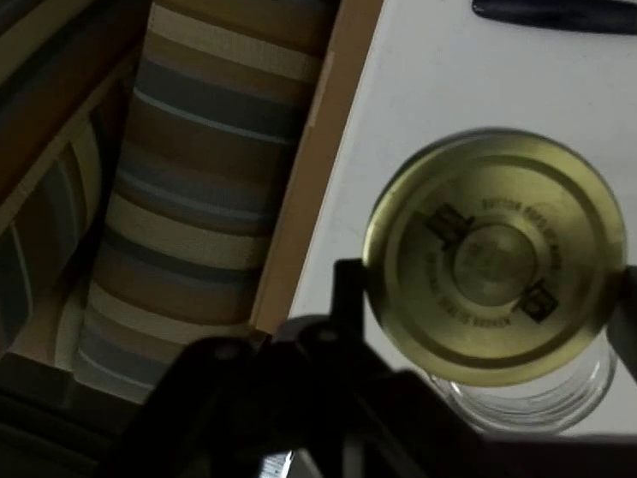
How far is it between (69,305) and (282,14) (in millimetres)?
279

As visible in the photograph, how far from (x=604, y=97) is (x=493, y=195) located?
0.721 feet

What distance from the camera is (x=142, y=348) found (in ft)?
1.580

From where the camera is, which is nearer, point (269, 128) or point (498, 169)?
point (498, 169)

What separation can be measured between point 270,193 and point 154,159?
82mm

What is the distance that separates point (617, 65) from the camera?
32.3 cm

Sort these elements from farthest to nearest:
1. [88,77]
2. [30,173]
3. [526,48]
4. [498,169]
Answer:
[88,77], [30,173], [526,48], [498,169]

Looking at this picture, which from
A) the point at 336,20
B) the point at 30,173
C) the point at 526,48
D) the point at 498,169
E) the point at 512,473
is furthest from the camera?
the point at 30,173

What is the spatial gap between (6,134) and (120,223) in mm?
93

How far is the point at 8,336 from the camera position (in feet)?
1.368

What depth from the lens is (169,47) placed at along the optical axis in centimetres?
41.7

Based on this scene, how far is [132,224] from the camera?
1.505 ft

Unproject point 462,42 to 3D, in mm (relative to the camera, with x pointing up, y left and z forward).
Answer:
(107, -78, 334)

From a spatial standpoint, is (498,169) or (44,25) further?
(44,25)

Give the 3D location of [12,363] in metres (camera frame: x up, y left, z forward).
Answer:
(-0.132, 0.323, 0.708)

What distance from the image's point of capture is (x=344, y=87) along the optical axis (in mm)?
373

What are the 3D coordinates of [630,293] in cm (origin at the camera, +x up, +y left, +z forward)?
(-1.3, -7.7, 14.8)

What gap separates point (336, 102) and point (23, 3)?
263 mm

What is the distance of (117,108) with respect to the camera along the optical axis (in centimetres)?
47.5

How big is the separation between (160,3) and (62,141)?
111 mm

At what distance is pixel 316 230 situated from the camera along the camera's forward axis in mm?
386

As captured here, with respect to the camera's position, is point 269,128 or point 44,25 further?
point 44,25

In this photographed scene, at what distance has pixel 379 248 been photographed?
15.8 cm
